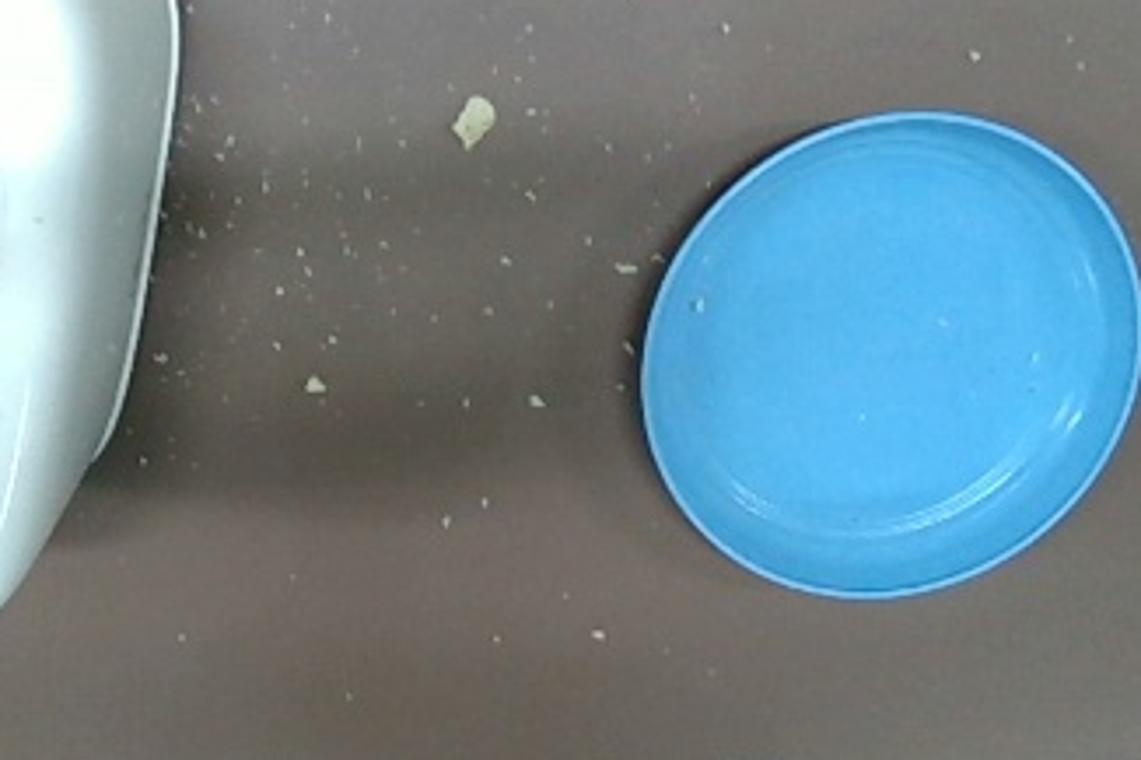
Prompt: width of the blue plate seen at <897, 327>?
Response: Around 0.198 m, I'd say.

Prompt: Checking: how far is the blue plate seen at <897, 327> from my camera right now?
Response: Estimated at 0.542 m.

